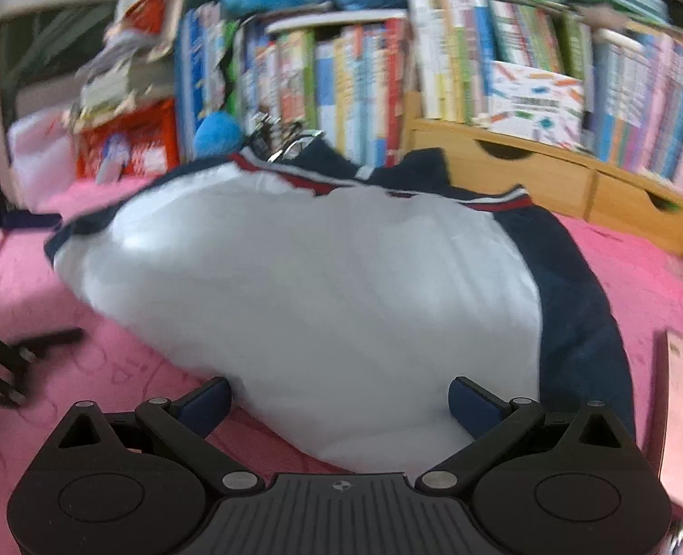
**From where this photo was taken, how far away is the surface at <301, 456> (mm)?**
About 130 millimetres from the camera.

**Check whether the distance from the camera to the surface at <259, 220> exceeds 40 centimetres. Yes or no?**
No.

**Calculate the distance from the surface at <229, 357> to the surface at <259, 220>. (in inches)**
It comes to 3.6 inches.

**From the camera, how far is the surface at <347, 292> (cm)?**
About 16.3 centimetres.

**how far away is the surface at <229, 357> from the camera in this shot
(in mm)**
Roughly 141 millimetres from the viewpoint.

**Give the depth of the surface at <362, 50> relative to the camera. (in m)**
Roughly 0.382 metres from the viewpoint.

